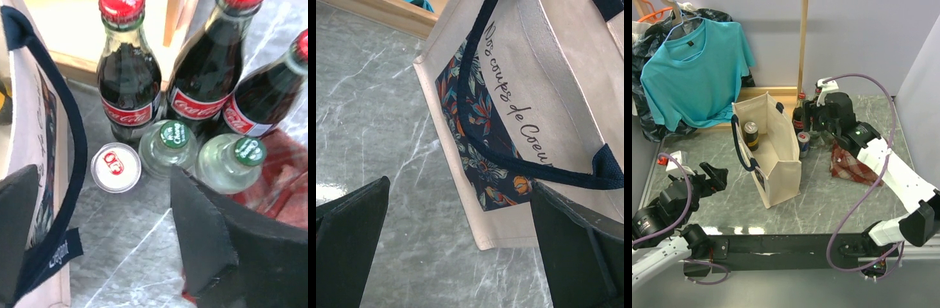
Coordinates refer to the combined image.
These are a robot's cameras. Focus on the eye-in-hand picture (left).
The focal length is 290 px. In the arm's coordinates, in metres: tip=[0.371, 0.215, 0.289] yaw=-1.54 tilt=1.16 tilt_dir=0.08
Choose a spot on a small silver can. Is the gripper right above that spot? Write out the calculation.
Small silver can: at (116, 167)
Where the gripper would land: (132, 202)
Error right in the picture ≈ -0.009 m
Error up in the picture ≈ 0.027 m
Picture right, in the arm's axes = (cos(yaw), sin(yaw)) = (cos(-1.54), sin(-1.54)) = (0.031, -1.000)
Picture up, in the arm's axes = (-sin(yaw), cos(yaw)) = (1.000, 0.031)
Move = error right · picture right + error up · picture up = -0.009 · (0.031, -1.000) + 0.027 · (1.000, 0.031) = (0.027, 0.010) m
New position = tip + move = (0.371, 0.215) + (0.027, 0.010) = (0.398, 0.225) m
Length of the move = √(0.027² + 0.010²) = 0.029 m
Lined up (within 0.02 m)? 0.029 ≥ 0.02, so no
